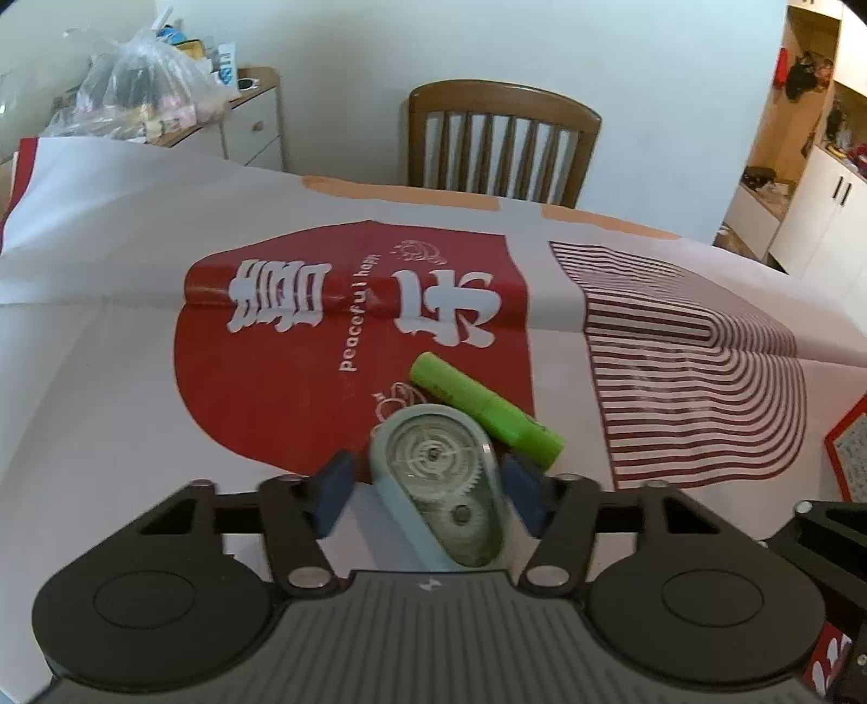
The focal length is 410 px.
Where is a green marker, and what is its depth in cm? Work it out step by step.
Position in the image: (434, 375)
Edge pixels: (415, 361), (557, 456)
Size in the image = sqrt((557 - 415)^2 + (456 - 361)^2) = 171 px
Actual size ≈ 8.1 cm
Depth = focal length * actual size / size in the image = 410 * 8.1 / 171 = 19.4 cm
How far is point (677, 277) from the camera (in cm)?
29.9
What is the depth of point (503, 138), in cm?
87.4
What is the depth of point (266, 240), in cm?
28.0
